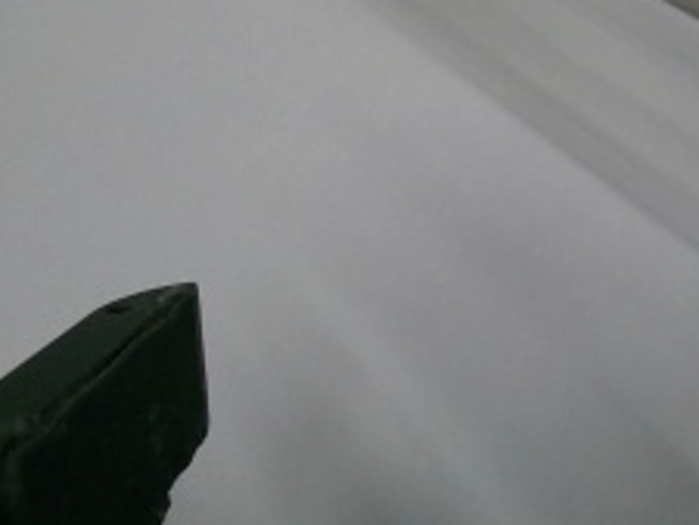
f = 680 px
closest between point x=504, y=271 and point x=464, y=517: Point x=464, y=517
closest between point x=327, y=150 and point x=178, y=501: Point x=178, y=501
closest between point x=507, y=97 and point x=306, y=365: Point x=306, y=365
